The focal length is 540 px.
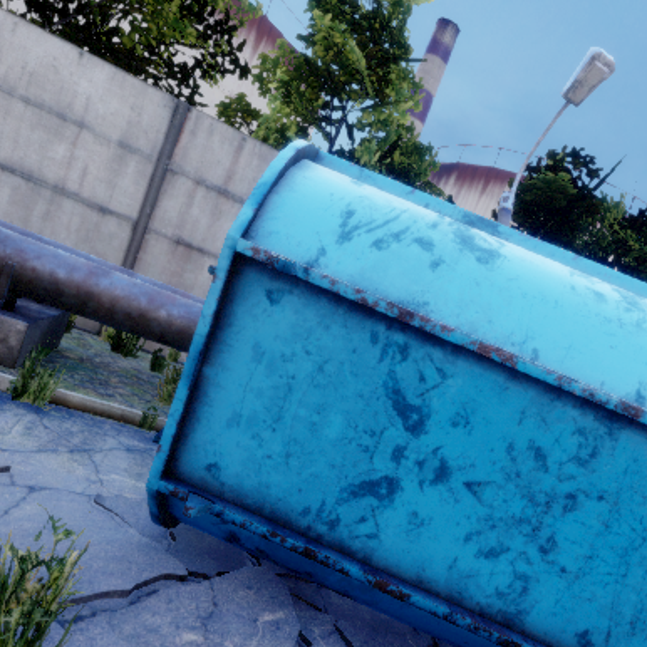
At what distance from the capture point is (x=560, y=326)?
2.57m

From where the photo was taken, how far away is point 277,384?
111 inches

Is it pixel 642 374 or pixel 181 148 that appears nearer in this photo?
pixel 642 374

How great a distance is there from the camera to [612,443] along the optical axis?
2.36 metres

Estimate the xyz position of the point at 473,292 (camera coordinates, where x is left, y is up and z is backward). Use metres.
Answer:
(-0.77, 0.15, -2.68)

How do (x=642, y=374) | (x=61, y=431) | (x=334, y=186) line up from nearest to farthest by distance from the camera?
(x=642, y=374), (x=334, y=186), (x=61, y=431)

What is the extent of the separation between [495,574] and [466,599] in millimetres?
210

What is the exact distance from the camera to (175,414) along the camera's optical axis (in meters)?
2.91

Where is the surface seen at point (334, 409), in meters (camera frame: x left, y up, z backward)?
(-0.07, -0.45, -2.75)

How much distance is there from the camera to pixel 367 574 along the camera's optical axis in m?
2.64

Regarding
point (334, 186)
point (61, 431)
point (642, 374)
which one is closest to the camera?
point (642, 374)

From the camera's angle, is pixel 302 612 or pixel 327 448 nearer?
pixel 327 448

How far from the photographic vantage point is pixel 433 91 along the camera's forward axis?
229 feet

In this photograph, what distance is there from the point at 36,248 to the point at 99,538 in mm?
3688

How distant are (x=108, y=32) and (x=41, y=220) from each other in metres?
4.81

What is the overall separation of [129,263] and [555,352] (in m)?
7.64

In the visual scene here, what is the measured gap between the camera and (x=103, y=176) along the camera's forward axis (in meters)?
8.78

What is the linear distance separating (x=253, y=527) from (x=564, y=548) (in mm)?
1614

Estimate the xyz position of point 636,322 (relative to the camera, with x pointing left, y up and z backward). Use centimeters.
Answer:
(-165, 1, -265)

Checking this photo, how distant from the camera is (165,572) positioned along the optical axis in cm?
312

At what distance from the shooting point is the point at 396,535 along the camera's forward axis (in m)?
2.67

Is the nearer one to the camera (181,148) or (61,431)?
(61,431)

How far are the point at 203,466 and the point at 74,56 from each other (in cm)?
754
